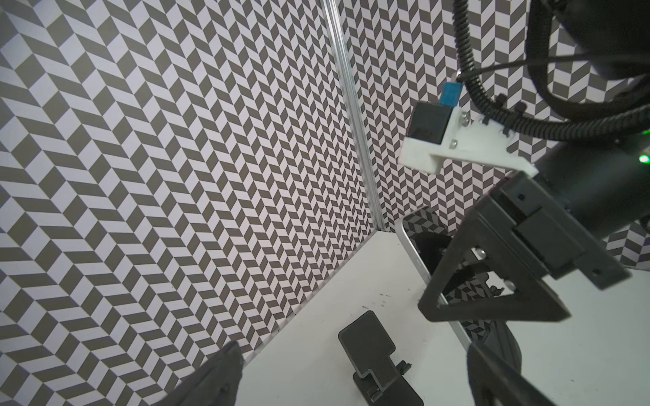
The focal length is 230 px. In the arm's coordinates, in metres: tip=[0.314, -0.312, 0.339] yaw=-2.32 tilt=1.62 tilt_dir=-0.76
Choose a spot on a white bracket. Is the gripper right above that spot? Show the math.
White bracket: at (468, 148)
Where the gripper would land: below the image
Gap right in the image ≈ 0.097 m
Gap up in the image ≈ 0.093 m
Image right, in the arm's axes = (cos(yaw), sin(yaw)) = (cos(-2.32), sin(-2.32)) = (-0.681, -0.732)
Image up, in the arm's axes = (-sin(yaw), cos(yaw)) = (0.732, -0.681)
Move = gap right * image right + gap up * image up = 0.097 * (-0.681, -0.732) + 0.093 * (0.732, -0.681) = (0.002, -0.134) m
New position = tip + move = (0.314, -0.312) + (0.002, -0.134) = (0.316, -0.446) m
Length of the move = sqrt(0.002^2 + (-0.134)^2) = 0.134 m
Lined up (within 0.02 m)? 0.134 >= 0.02, so no
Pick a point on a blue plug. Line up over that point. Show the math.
Blue plug: at (451, 95)
Where the gripper would land: below the image
Gap right in the image ≈ 0.097 m
Gap up in the image ≈ 0.110 m
Image right, in the arm's axes = (cos(yaw), sin(yaw)) = (cos(-2.32), sin(-2.32)) = (-0.681, -0.732)
Image up, in the arm's axes = (-sin(yaw), cos(yaw)) = (0.732, -0.681)
Move = gap right * image right + gap up * image up = 0.097 * (-0.681, -0.732) + 0.110 * (0.732, -0.681) = (0.014, -0.146) m
New position = tip + move = (0.314, -0.312) + (0.014, -0.146) = (0.328, -0.458) m
Length of the move = sqrt(0.014^2 + (-0.146)^2) = 0.147 m
Lined up before the move (within 0.02 m)? 0.147 >= 0.02, so no
